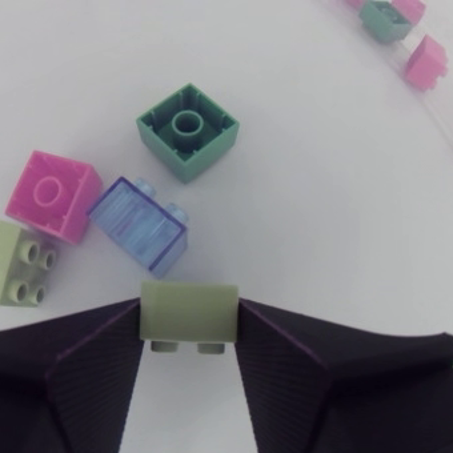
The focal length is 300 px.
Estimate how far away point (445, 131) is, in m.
0.151
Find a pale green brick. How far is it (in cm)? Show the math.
Pixel: (189, 316)
Edges: (188, 341), (190, 282)
Span in pixels = sqrt((190 - 188)^2 + (341 - 282)^2) = 59 px
Physical span ≈ 1.8 cm
Distance = focal length * physical span / span in pixels = 300 * 1.8 / 59 = 9.2 cm
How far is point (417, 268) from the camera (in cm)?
12.7
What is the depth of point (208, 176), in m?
0.139
